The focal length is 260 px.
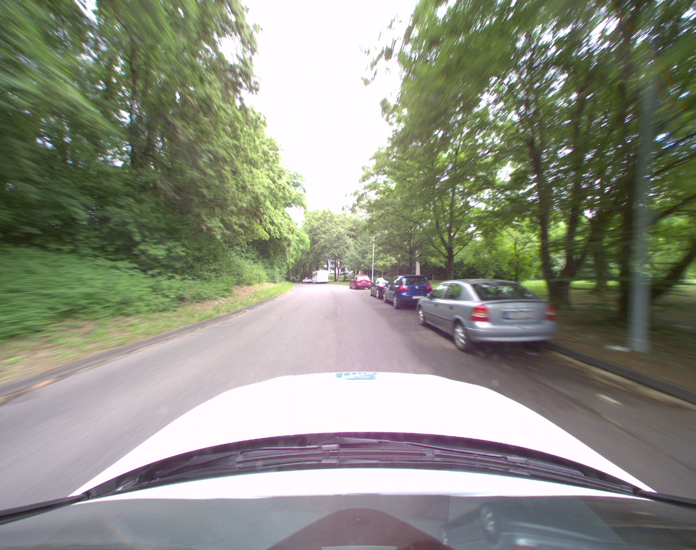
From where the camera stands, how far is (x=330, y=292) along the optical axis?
945 inches

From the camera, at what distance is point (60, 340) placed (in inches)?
195

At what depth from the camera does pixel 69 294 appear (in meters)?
5.73

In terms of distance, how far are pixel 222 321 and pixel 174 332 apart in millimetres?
2298

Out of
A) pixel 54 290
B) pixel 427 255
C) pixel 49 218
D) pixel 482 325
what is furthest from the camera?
pixel 427 255

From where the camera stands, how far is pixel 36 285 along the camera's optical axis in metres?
5.67

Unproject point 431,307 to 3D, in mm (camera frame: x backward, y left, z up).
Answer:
(-6952, -2103, -887)

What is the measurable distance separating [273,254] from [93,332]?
25.5 meters

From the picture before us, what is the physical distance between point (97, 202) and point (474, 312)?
12058mm

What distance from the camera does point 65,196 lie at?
780 cm

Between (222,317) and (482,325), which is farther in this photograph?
(222,317)

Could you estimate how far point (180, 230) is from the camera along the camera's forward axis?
11046mm

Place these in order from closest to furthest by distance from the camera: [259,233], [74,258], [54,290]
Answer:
[54,290] → [74,258] → [259,233]

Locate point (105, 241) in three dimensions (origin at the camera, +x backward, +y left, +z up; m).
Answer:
(-9.26, 8.79, 1.13)

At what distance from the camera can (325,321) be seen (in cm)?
861

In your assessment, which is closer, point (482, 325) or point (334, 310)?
point (482, 325)

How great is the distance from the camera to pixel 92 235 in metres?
9.04

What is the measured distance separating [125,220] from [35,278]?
11.6ft

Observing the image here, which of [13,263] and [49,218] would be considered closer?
[13,263]

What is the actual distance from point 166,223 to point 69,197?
2688 millimetres

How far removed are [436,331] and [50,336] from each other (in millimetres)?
8199

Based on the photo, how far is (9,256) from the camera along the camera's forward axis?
6224 mm

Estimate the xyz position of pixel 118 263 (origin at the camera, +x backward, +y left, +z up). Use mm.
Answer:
(-8817, 7955, 330)
